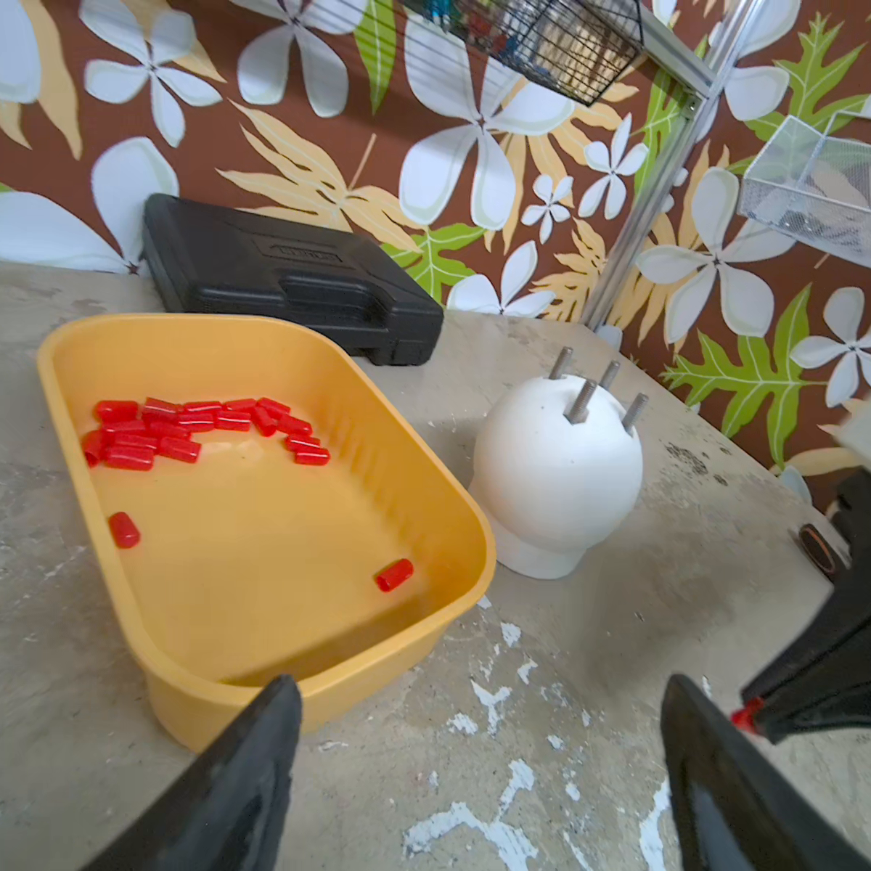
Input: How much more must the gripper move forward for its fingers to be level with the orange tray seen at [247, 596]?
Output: Approximately 12.3 cm
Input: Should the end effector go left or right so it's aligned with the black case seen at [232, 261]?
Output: Left
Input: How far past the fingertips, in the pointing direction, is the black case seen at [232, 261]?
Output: Approximately 34.3 cm
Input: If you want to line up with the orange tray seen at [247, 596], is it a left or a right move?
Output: Left
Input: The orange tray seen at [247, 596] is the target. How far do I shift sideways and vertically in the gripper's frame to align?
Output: Left by 12.1 cm; down by 9.6 cm
